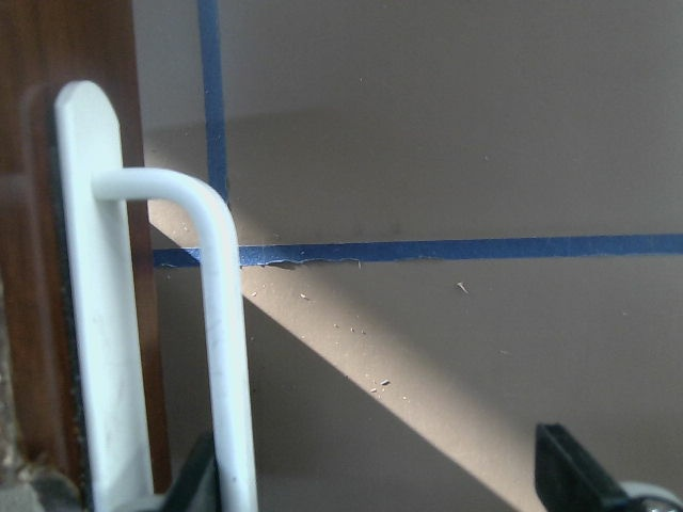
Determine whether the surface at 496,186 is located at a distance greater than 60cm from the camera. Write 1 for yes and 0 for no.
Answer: 0
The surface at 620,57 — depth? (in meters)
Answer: About 0.230m.
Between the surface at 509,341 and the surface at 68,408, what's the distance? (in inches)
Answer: About 7.7in.
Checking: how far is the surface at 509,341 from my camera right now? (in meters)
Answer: About 0.245m.
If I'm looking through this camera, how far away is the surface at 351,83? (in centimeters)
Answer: About 24.4cm.
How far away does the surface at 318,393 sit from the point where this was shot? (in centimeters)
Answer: About 25.8cm.
